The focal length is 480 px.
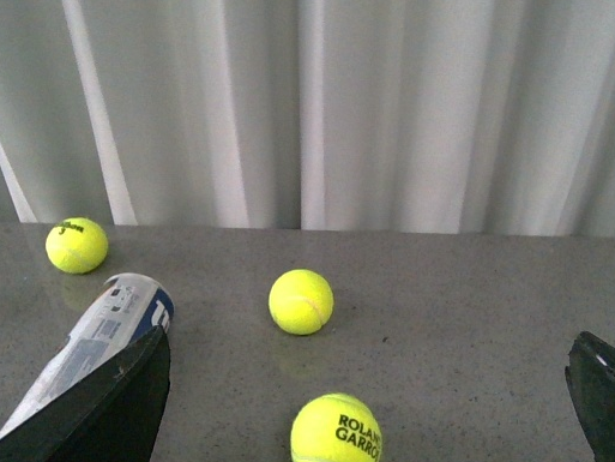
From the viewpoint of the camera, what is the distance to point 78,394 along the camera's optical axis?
0.254 ft

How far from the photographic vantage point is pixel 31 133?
65.6 cm

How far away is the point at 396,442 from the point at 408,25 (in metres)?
0.46

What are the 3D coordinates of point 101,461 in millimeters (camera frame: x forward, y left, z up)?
(76, 33, -37)

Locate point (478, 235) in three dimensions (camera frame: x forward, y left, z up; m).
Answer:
(0.703, -0.255, -0.007)

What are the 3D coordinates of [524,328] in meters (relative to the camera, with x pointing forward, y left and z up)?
(0.515, -0.239, -0.107)

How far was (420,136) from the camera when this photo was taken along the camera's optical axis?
2.092 feet

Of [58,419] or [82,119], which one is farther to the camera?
[82,119]

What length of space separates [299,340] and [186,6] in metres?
0.41

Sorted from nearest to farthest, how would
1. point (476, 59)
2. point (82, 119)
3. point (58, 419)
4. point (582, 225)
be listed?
point (58, 419) → point (476, 59) → point (82, 119) → point (582, 225)

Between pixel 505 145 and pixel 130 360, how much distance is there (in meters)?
0.67

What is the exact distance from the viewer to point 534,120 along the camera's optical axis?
24.58 inches

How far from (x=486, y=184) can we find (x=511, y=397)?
1.146ft

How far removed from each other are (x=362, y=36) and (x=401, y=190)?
22.3 centimetres

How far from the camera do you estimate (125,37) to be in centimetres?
58.0

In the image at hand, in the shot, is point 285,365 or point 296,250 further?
point 296,250

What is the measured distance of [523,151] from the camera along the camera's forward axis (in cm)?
65.2

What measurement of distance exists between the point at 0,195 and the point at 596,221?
2.972 feet

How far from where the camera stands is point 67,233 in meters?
0.58

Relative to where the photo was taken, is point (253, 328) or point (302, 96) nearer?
point (253, 328)

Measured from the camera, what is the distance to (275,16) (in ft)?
1.90

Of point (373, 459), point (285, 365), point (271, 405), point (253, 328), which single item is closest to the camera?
point (373, 459)

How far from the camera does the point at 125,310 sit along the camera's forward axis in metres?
0.43
